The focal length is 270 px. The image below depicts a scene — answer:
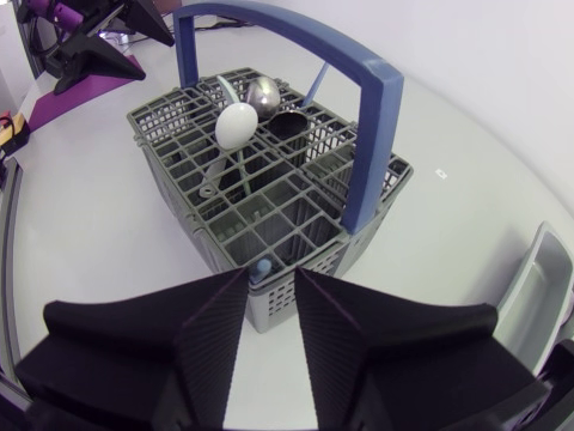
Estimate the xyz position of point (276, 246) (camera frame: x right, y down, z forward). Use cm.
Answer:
(-0.5, 1.5, 13.5)

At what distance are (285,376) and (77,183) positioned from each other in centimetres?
38.1

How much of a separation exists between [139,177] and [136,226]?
0.272 ft

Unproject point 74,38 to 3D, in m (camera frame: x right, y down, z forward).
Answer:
(-0.202, -0.167, 0.157)

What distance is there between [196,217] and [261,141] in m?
0.078

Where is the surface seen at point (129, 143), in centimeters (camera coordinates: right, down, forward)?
(-25.2, -11.4, 37.4)

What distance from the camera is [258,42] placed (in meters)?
0.660

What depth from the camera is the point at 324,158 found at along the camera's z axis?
0.184 m

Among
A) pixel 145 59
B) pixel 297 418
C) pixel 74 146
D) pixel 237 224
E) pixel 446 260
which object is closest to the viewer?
pixel 237 224

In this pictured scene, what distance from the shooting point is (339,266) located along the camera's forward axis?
0.182 metres

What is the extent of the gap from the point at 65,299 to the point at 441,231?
1.489ft

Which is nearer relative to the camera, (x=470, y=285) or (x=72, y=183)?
(x=470, y=285)

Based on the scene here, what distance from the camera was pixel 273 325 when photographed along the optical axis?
21.6cm

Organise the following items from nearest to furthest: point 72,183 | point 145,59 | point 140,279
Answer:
point 140,279, point 72,183, point 145,59

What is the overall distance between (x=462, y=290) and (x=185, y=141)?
0.320 meters

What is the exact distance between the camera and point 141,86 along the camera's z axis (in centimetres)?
49.3

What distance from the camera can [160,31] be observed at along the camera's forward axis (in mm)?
238

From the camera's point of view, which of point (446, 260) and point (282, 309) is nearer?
point (282, 309)

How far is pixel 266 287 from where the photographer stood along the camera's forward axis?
13.5cm

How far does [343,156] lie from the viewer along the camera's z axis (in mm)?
190

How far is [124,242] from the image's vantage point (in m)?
0.270

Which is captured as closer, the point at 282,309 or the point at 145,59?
the point at 282,309

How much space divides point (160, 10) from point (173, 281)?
86.70 inches
